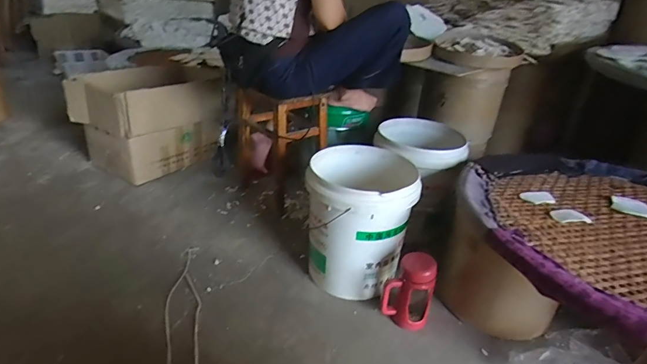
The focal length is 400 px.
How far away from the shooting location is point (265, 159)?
163.4 centimetres

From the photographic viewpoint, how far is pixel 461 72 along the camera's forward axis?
1306mm

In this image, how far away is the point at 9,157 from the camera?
5.450 ft

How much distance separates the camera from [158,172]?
163.6 cm

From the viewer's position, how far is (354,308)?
3.456 feet

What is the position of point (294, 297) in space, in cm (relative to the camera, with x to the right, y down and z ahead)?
(-7.9, 31.3, 107.7)

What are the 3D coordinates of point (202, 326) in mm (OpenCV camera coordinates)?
(-300, 357, 976)

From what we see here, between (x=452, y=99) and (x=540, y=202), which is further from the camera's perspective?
(x=452, y=99)

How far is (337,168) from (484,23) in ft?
3.53

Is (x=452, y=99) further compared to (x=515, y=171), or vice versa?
(x=452, y=99)

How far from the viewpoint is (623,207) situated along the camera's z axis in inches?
37.69

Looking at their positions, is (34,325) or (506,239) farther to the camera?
(34,325)

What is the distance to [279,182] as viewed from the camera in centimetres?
163.0

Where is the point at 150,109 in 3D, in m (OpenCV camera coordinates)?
(-0.667, -0.280, 1.514)

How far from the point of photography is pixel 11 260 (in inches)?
46.32

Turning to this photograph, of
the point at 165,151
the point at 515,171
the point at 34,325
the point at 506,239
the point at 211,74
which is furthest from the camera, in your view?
the point at 211,74

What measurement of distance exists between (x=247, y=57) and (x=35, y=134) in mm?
1468

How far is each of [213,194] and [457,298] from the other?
945 millimetres

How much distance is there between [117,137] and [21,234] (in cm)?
45.4

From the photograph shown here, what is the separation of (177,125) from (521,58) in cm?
133.8

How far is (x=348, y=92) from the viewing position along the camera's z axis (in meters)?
1.39

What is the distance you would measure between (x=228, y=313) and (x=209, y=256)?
247 mm

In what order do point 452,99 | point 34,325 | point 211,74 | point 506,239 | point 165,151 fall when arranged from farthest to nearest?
point 211,74
point 165,151
point 452,99
point 34,325
point 506,239
